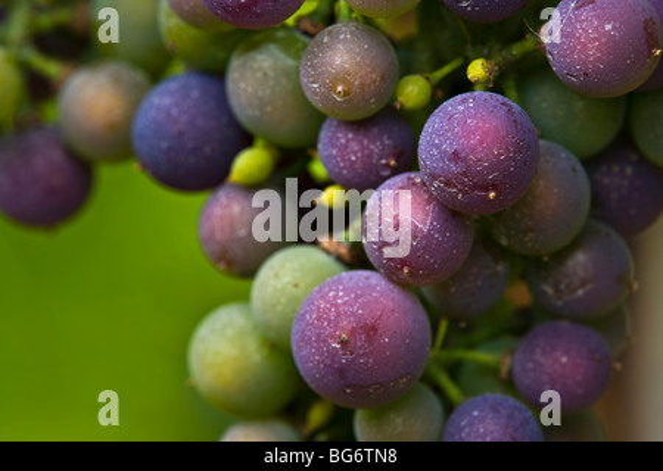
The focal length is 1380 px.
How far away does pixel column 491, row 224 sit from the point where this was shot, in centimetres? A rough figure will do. 15
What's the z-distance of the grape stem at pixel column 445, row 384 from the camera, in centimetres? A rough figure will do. 16
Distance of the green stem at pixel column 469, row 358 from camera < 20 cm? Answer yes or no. yes
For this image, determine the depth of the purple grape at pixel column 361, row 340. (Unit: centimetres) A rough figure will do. 14
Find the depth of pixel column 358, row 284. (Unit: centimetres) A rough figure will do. 15
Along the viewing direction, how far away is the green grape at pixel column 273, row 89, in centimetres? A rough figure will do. 16
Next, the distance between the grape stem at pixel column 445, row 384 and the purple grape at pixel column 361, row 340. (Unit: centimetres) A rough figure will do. 2
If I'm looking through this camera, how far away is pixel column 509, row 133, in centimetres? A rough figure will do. 14
